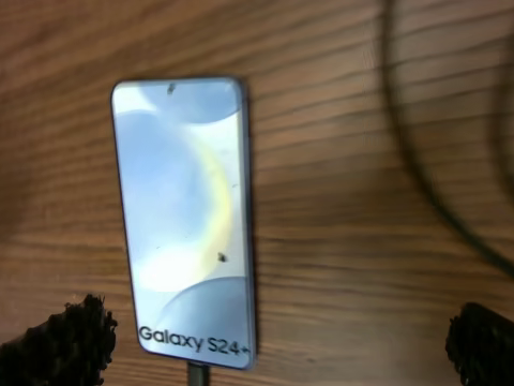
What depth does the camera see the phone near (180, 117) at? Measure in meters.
Looks like 0.174 m.
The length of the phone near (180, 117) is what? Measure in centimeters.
It's 15.7 cm long.
